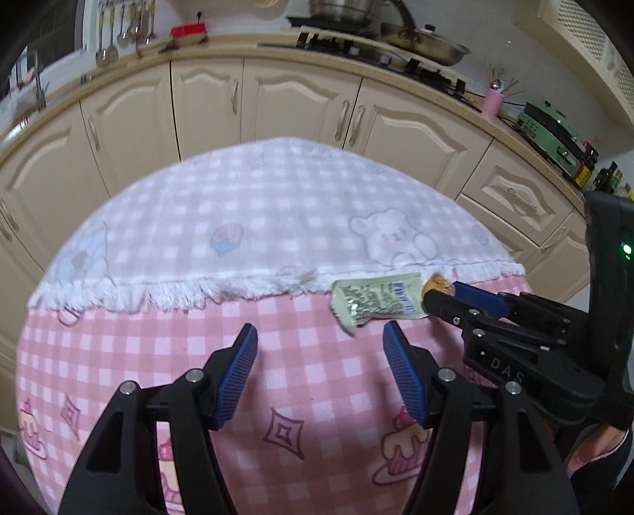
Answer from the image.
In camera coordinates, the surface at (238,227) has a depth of 19 cm.
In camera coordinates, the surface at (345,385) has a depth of 14 cm.
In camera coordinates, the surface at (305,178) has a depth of 24 cm.
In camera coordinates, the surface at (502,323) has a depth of 11 cm.
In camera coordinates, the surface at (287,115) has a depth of 70 cm.
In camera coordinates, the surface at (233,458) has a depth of 10 cm.
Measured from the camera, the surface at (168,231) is 18 cm away.
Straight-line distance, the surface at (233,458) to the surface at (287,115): 85 cm.
